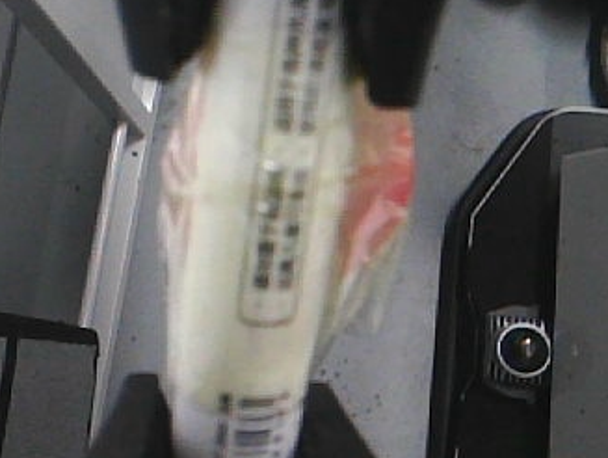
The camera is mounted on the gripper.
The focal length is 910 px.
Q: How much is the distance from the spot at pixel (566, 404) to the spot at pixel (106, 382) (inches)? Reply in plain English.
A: Taking depth into account, the spot at pixel (566, 404) and the spot at pixel (106, 382) are 15.8 inches apart.
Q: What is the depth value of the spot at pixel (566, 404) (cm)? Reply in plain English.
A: The spot at pixel (566, 404) has a depth from the camera of 81.8 centimeters.
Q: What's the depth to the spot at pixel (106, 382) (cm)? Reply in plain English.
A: The spot at pixel (106, 382) has a depth from the camera of 65.4 centimeters.
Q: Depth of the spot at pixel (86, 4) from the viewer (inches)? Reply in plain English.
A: Along the camera's viewing axis, the spot at pixel (86, 4) is 20.5 inches out.
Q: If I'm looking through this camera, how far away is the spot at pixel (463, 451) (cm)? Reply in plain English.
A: The spot at pixel (463, 451) appears at a camera distance of 91.6 centimeters.
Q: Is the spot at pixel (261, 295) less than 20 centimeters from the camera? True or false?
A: True.
